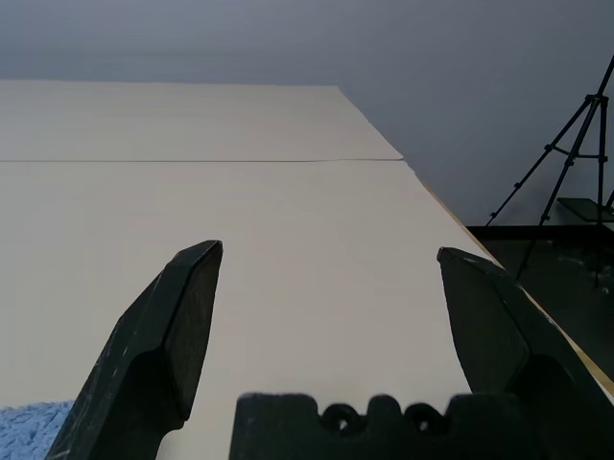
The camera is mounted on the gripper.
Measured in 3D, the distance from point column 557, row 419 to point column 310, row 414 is 5.1 cm.
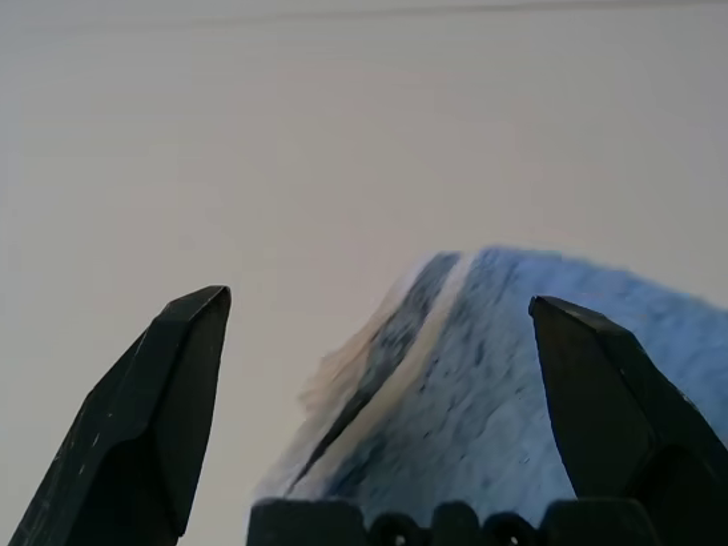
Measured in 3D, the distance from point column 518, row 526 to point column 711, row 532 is 3.0 cm.
